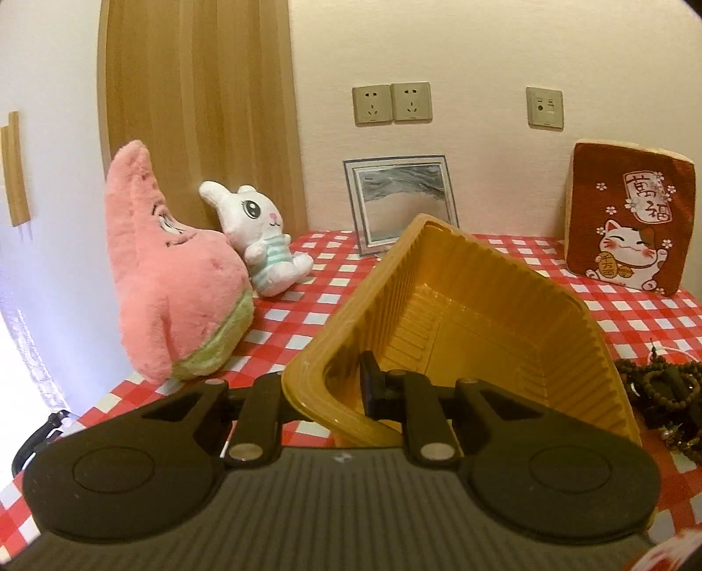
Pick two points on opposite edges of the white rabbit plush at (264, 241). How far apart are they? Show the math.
Real size ≈ 15.5 cm
Edges: (236, 191), (289, 286)
Size in the image = √((289 - 236)² + (286 - 191)²) = 109 px
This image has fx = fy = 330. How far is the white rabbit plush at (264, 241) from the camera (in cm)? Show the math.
Distance = focal length · real size / size in the image = 330 · 15.5 / 109 = 46.9 cm
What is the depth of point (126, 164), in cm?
25.6
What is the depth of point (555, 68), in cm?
48.2
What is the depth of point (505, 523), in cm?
3.6
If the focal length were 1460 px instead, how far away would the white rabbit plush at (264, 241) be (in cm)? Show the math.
Distance = focal length · real size / size in the image = 1460 · 15.5 / 109 = 207.6 cm
